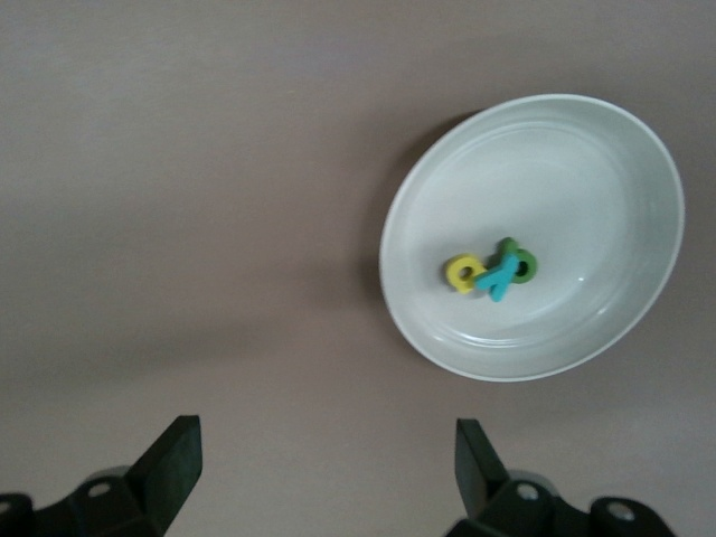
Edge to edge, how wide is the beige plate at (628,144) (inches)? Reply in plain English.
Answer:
The physical width of the beige plate at (628,144) comes out to 7.8 in.
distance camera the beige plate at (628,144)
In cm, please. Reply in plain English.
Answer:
Measured from the camera, the beige plate at (628,144) is 26.5 cm away.
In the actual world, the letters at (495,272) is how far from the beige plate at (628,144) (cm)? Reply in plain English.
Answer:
Going straight from the letters at (495,272) to the beige plate at (628,144) covers 11.2 cm.
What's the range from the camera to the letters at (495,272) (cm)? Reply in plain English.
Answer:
From where the picture was taken, the letters at (495,272) is about 29.1 cm away.
